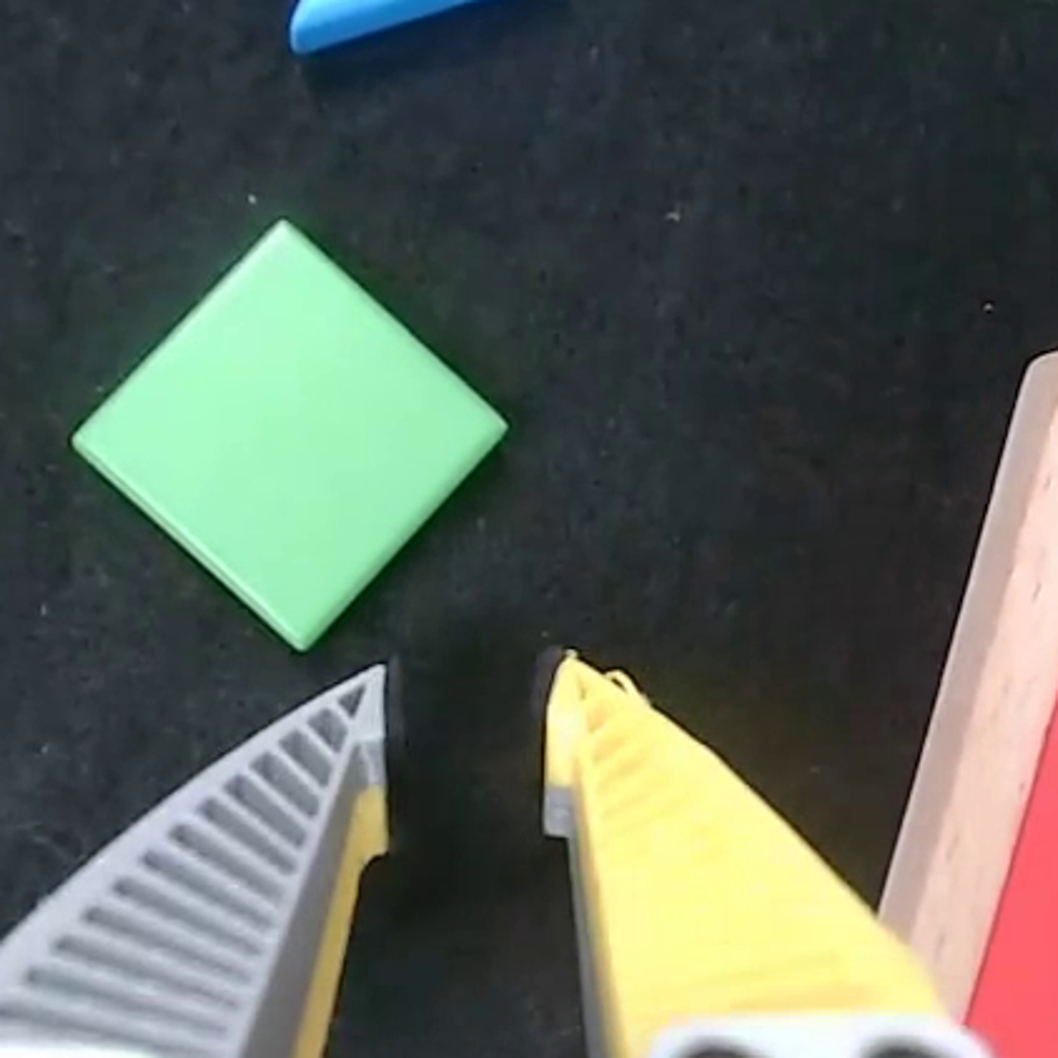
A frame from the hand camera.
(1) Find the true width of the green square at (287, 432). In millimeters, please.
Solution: It's about 34 mm across.
